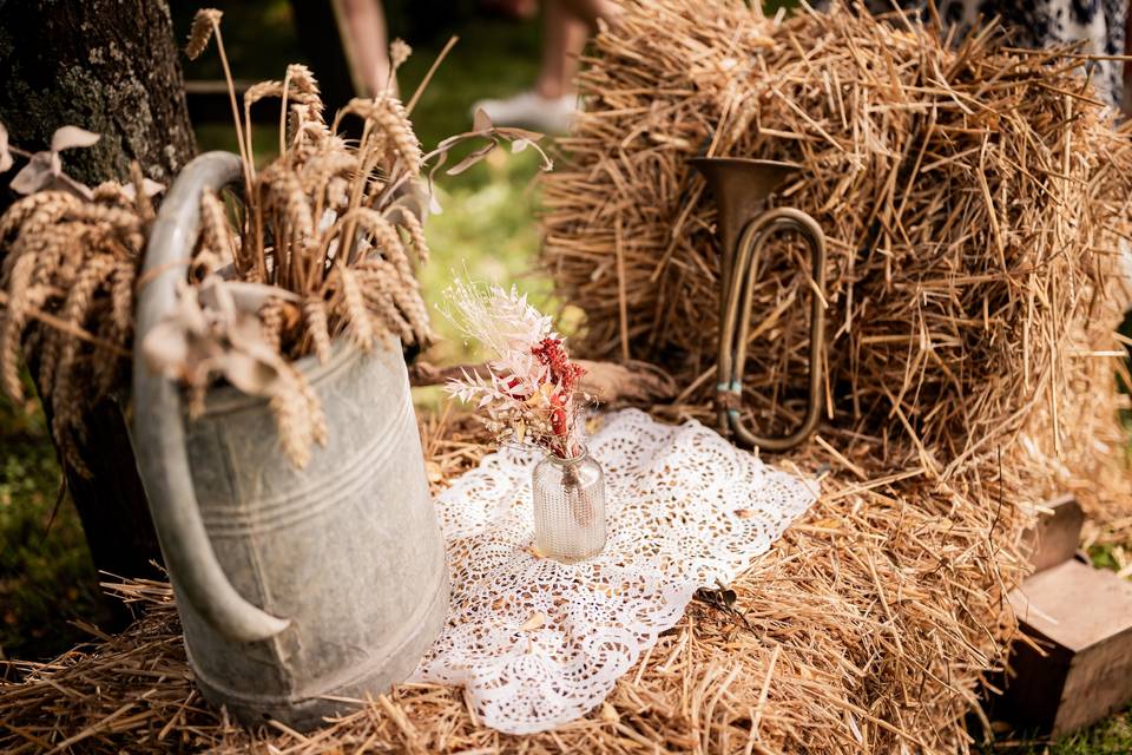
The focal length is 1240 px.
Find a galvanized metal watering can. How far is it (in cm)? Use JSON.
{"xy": [278, 525], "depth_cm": 85.0}
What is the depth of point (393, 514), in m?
0.92
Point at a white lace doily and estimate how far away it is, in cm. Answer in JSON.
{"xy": [607, 597], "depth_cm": 101.8}
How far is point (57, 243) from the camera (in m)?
0.80
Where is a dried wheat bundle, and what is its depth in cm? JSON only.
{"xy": [310, 242], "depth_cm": 83.3}
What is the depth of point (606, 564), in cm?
105.0
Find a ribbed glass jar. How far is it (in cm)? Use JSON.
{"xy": [568, 507], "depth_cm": 104.3}
